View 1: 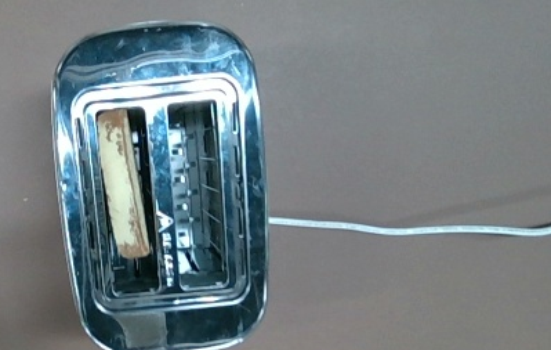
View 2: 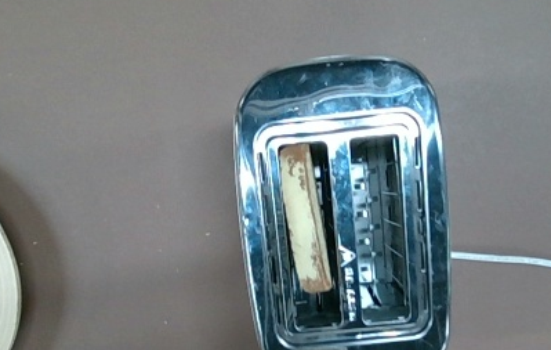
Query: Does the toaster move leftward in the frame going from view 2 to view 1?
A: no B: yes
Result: B: yes
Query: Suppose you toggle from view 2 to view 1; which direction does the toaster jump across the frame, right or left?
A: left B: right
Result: A: left
